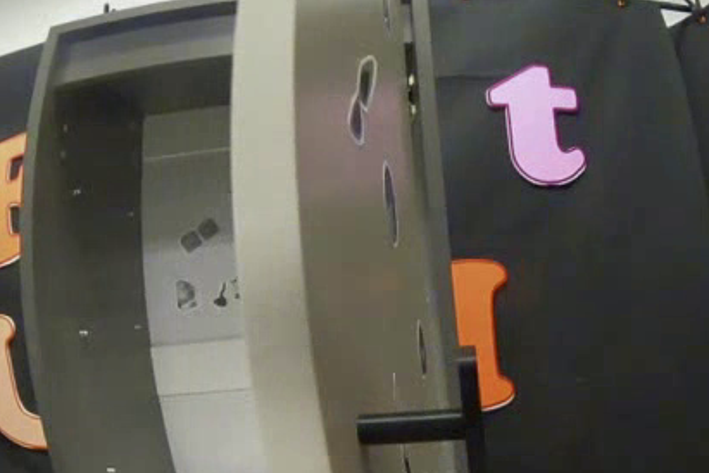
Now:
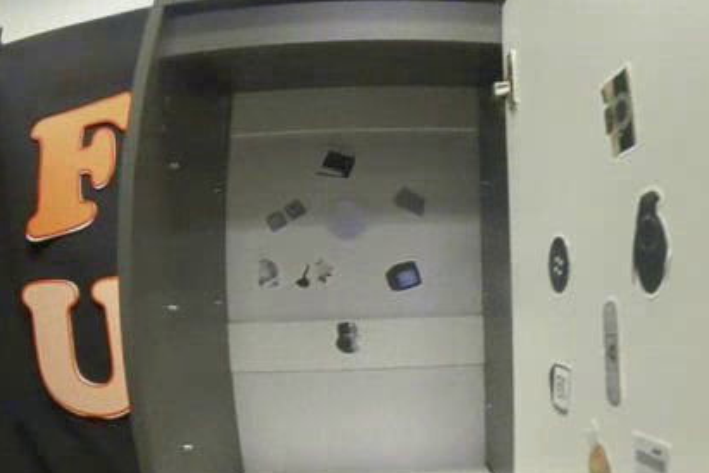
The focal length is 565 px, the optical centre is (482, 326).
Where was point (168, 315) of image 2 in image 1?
[80, 341]
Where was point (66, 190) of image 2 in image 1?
out of view
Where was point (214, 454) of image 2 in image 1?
out of view
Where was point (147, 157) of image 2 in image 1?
[47, 185]
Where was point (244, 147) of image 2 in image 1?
[155, 170]
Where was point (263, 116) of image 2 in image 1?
[170, 138]
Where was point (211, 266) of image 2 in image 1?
[127, 291]
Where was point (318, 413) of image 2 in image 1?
[246, 431]
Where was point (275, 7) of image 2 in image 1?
[162, 27]
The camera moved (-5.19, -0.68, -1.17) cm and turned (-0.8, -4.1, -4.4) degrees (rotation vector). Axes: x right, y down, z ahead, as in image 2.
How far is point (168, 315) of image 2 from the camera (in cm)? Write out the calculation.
In image 1: (80, 341)
Lens distortion: too large to triangulate
Estimated depth ≈ 47.9 cm
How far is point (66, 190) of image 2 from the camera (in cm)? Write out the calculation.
In image 1: out of view, so can't triangulate
Estimated depth ≈ 82.1 cm
